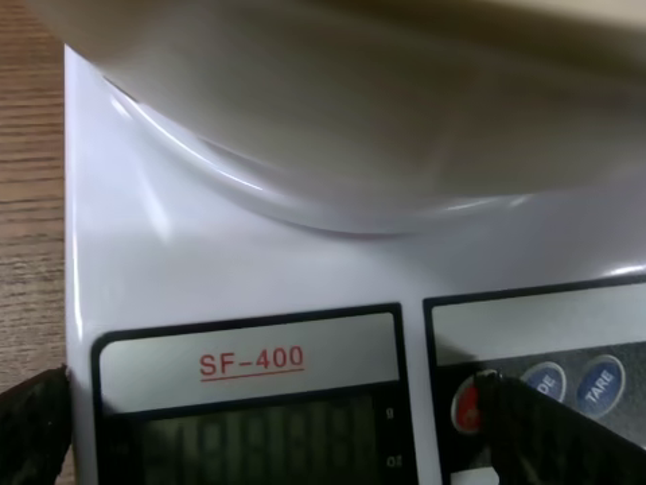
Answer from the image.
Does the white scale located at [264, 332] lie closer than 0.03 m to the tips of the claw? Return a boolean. true
